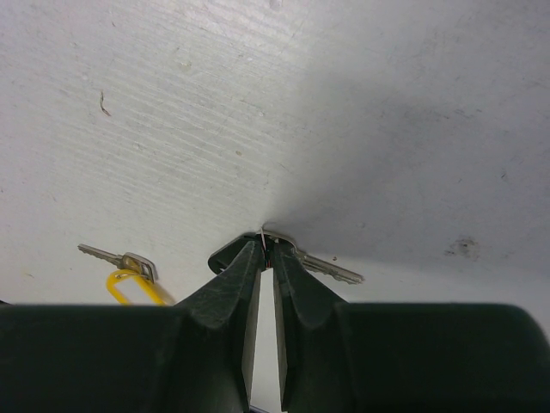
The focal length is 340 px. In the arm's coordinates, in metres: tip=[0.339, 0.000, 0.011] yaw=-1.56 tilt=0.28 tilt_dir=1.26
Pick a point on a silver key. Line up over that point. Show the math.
Silver key: at (129, 261)
Where the gripper would land: (268, 242)
Offset right in the image ≈ -0.089 m
Offset up in the image ≈ -0.051 m
Image right, in the arm's axes = (cos(yaw), sin(yaw)) = (cos(-1.56), sin(-1.56)) = (0.011, -1.000)
Image up, in the arm's axes = (-sin(yaw), cos(yaw)) = (1.000, 0.011)
Move = offset right × image right + offset up × image up = -0.089 × (0.011, -1.000) + (-0.051) × (1.000, 0.011) = (-0.052, 0.088) m
Goal = tip + move = (0.339, 0.000) + (-0.052, 0.088) = (0.287, 0.088) m
Length of the move = √((-0.052)² + 0.088²) = 0.102 m
Lined up to begin with (within 0.02 m)? 0.102 ≥ 0.02, so no
